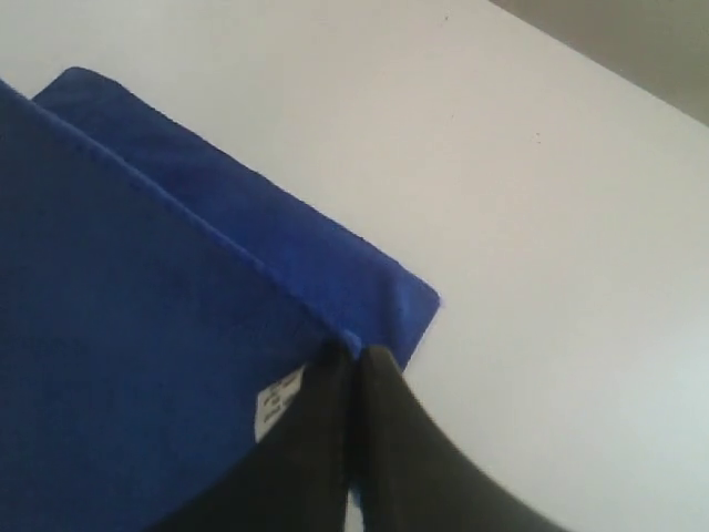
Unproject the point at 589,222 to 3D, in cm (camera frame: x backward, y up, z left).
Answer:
(-36.7, 1.4, -15.8)

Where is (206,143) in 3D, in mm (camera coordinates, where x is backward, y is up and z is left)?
(-354, 65, 95)

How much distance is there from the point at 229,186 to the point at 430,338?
0.505 ft

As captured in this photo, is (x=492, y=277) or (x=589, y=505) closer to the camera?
(x=589, y=505)

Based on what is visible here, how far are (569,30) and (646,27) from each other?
0.181ft

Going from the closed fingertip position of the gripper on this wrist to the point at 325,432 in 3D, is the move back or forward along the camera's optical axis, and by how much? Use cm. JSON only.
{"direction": "back", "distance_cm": 3.9}

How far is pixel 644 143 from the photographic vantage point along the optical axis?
1.314ft

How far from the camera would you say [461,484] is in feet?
0.23

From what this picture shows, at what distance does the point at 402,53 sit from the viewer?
16.13 inches

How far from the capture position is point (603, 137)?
0.40m

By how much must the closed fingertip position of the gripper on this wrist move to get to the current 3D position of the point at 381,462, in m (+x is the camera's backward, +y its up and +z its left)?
(0.046, 0.002, -0.004)

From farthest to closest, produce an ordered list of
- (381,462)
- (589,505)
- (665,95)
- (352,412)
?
(665,95)
(589,505)
(352,412)
(381,462)

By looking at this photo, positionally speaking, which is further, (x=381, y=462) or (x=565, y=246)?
(x=565, y=246)

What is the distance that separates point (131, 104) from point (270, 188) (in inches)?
4.32

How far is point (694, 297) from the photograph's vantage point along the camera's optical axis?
1.156 ft

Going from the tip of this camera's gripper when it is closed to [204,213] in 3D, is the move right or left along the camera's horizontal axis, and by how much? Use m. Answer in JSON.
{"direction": "left", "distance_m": 0.089}

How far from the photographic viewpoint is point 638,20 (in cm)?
42.3

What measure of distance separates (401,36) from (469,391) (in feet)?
0.87

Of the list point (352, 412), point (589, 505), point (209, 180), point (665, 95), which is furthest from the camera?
point (665, 95)

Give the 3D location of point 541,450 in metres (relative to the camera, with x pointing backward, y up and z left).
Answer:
(-0.302, -0.113, -0.103)

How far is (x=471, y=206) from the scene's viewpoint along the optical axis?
0.36 meters

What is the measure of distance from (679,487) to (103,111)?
40.8 centimetres

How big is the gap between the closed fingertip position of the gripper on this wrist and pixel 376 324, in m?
0.20

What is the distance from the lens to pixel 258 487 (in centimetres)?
6.6

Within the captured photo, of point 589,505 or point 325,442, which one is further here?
point 589,505

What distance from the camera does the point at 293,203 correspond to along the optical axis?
0.34 meters

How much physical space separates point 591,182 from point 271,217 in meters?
0.22
